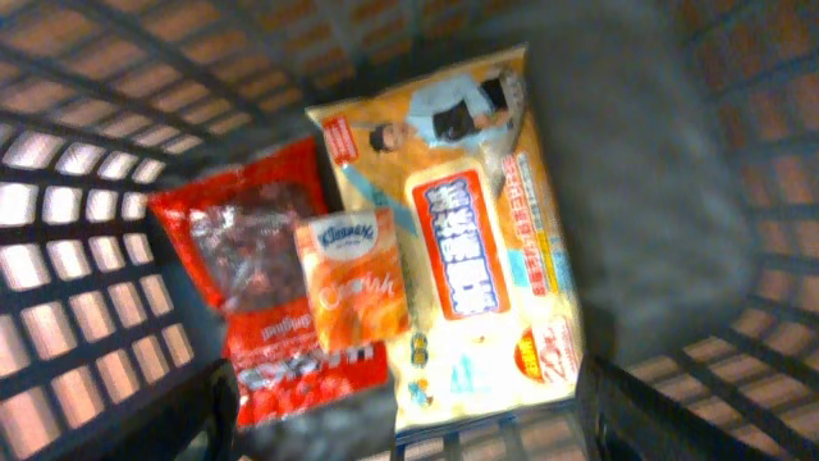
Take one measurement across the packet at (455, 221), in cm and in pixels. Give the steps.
Actual size: about 21.5 cm
Opposite edges: (416, 81), (507, 408)
Size in the image = sqrt((507 - 416)^2 + (408 - 81)^2) = 339 px
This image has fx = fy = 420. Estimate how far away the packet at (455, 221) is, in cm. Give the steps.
Depth = focal length * actual size / size in the image = 420 * 21.5 / 339 = 26.6 cm
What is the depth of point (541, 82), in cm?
26.2
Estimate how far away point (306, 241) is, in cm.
23.7
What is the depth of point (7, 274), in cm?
21.6
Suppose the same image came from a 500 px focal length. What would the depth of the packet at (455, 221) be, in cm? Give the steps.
Depth = focal length * actual size / size in the image = 500 * 21.5 / 339 = 31.7 cm
